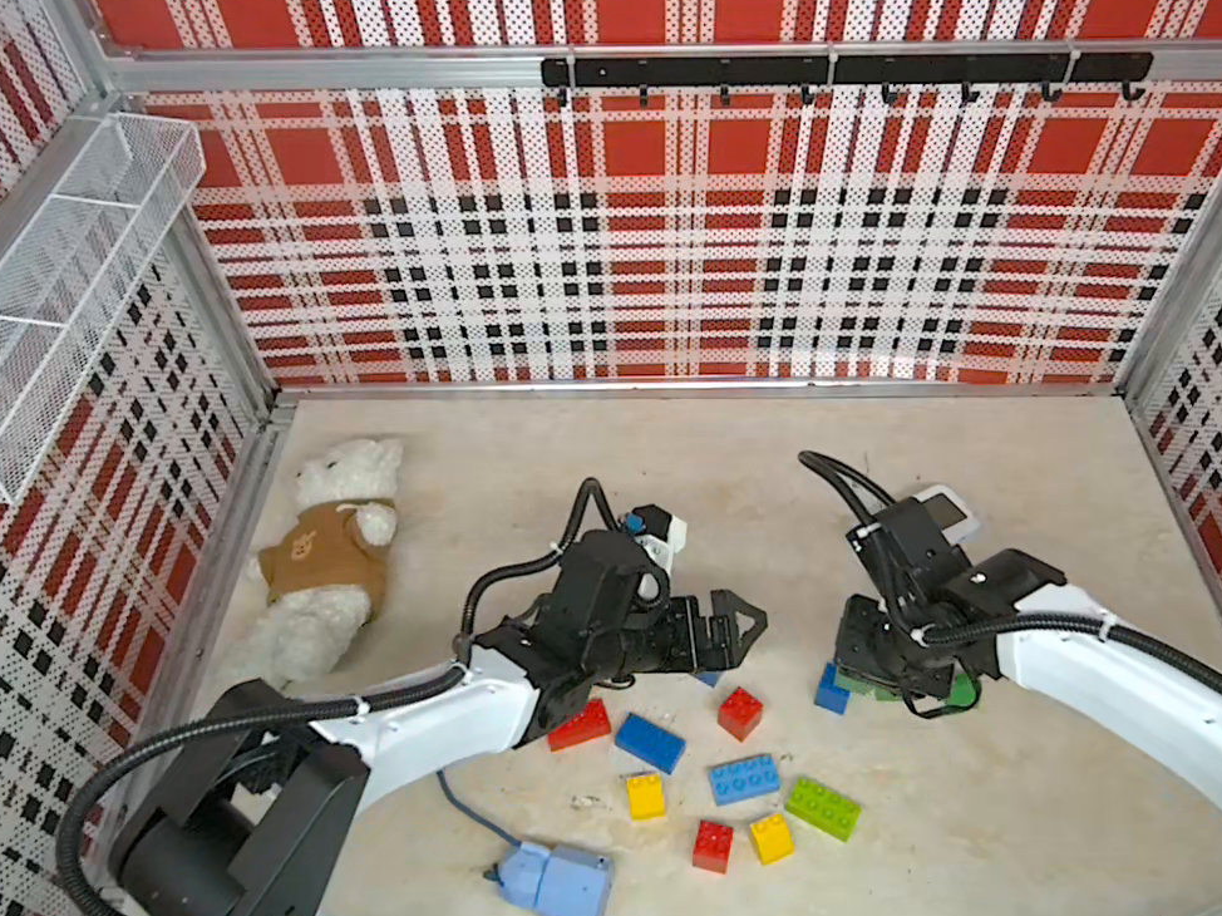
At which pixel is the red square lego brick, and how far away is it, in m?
(714, 845), 0.824 m
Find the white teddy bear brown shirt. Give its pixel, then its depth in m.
(323, 584), 0.951 m
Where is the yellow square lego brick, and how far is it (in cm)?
(646, 794), 87.2 cm
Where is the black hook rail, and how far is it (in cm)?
(1049, 73), 90.9 cm
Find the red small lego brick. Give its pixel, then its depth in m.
(739, 712), 0.905 m
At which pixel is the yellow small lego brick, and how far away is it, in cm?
(770, 836), 85.2 cm
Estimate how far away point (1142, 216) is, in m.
1.077
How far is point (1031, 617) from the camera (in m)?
0.584
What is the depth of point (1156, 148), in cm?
100.3
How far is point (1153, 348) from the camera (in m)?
1.190
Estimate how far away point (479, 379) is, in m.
1.281
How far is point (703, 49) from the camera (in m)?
0.925
